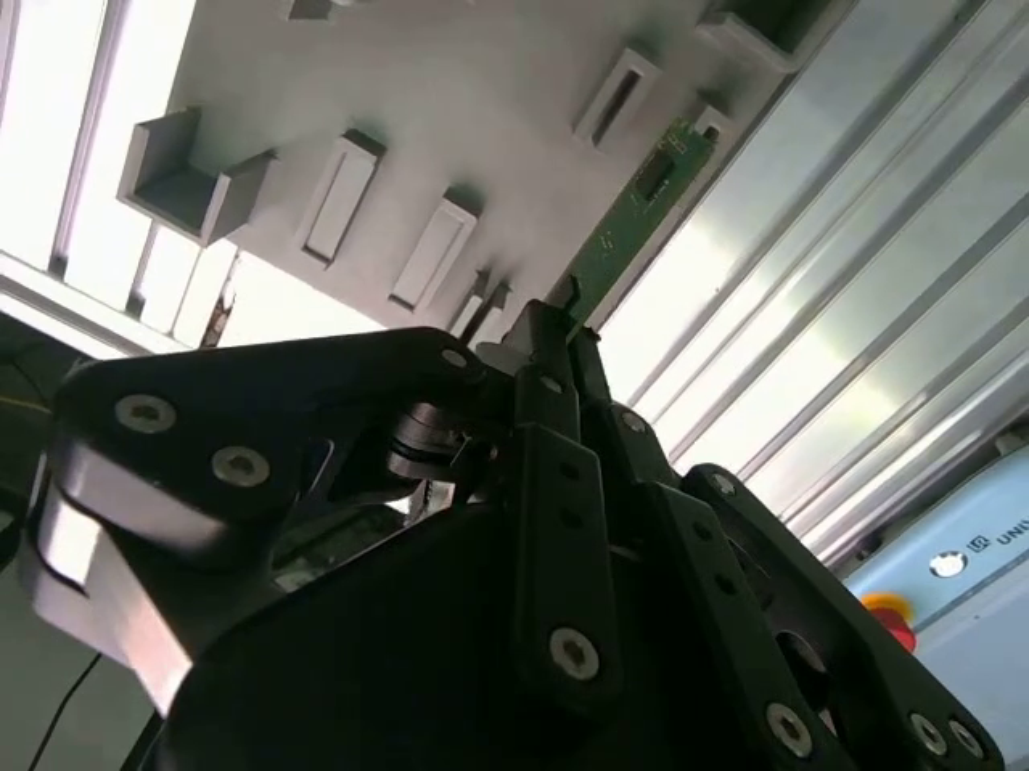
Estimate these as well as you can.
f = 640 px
**Guess how far the thin green board is from the lens.**
About 15.6 centimeters.

**How long is the thin green board, as best you can tell?**
About 5.3 centimeters.

